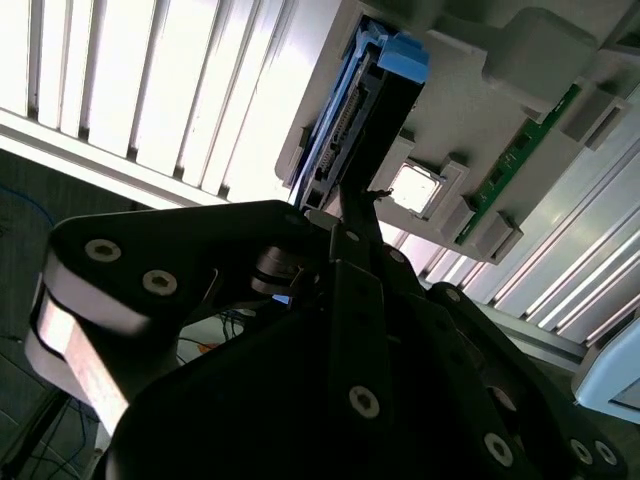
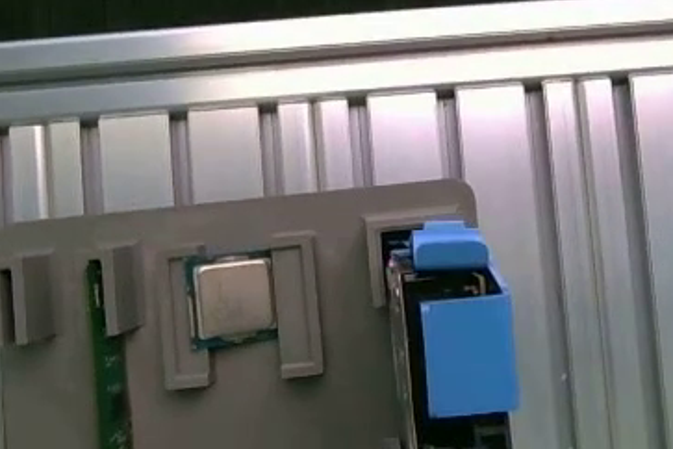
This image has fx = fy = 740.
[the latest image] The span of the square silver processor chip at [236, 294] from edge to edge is 32 millimeters.
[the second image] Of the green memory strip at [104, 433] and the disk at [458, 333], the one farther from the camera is the green memory strip.
